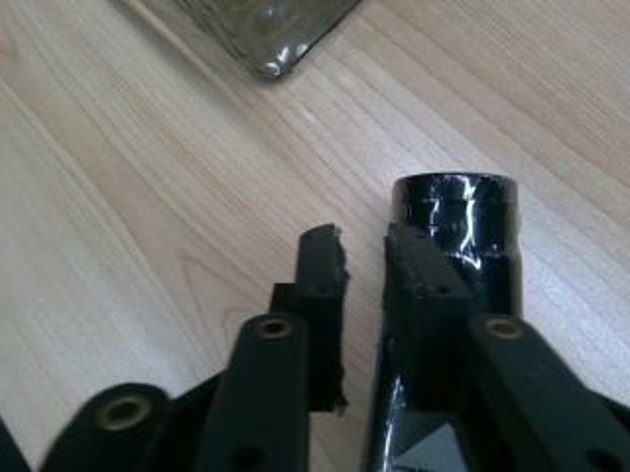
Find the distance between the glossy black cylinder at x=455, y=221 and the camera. The depth is 0.098 metres.
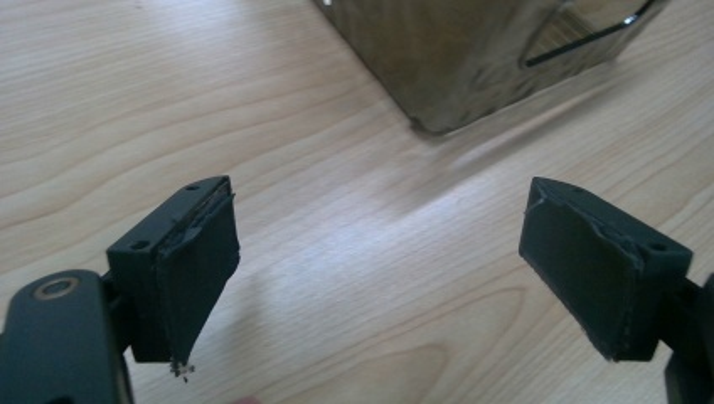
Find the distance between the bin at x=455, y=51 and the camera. The depth is 0.129 metres.
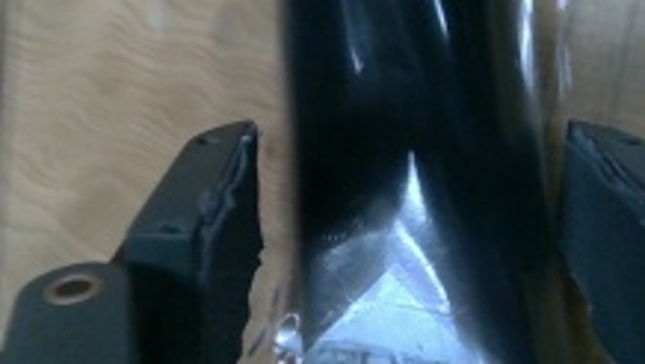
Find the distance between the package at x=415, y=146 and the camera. The depth is 0.082 metres.
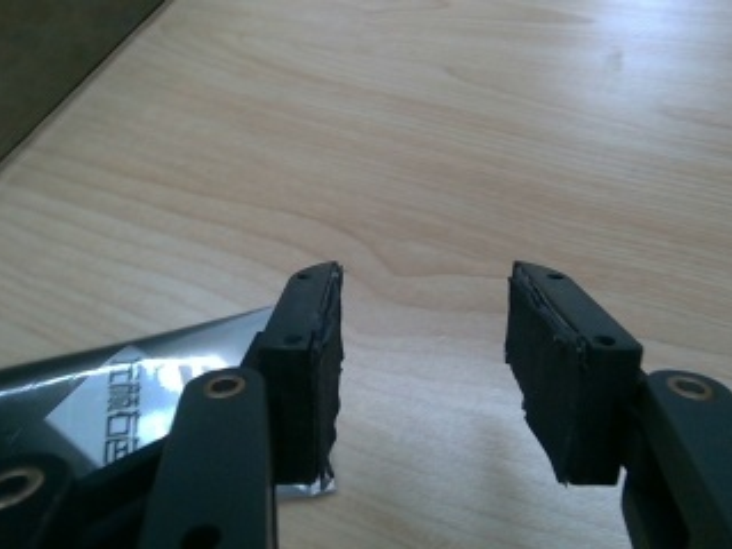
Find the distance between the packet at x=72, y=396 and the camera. The depth is 0.143 metres.
